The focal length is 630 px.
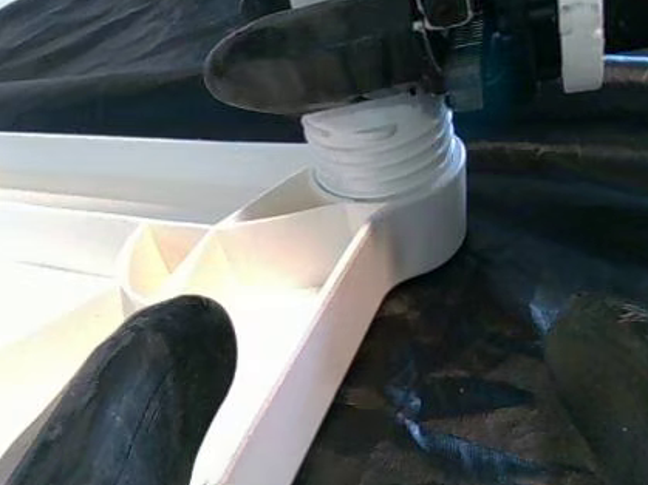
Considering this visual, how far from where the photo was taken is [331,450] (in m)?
0.172

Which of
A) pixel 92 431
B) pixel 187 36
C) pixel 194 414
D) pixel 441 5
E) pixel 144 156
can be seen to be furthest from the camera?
pixel 187 36

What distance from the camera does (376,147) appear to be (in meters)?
0.188

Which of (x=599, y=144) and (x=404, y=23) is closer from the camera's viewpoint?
(x=404, y=23)

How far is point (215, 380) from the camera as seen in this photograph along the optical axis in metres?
0.094

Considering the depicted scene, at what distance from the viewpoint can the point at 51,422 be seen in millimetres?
65

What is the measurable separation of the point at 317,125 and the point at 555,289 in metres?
0.093

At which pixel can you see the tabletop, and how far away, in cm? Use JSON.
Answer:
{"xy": [149, 246], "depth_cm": 21.3}

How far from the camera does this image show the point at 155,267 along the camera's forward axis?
8.37 inches

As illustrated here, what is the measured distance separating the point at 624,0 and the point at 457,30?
3.7 cm

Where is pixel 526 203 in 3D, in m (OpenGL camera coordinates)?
(0.077, 0.015, -0.237)

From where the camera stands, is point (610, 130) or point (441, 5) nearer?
point (441, 5)

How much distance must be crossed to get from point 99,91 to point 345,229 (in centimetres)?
19.9

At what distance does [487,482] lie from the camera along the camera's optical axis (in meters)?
0.154

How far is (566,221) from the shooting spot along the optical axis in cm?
22.6

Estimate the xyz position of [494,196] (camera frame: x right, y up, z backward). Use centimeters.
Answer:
(6.6, 1.8, -24.4)

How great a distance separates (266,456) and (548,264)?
0.119 metres

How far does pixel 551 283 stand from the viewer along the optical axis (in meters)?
0.205
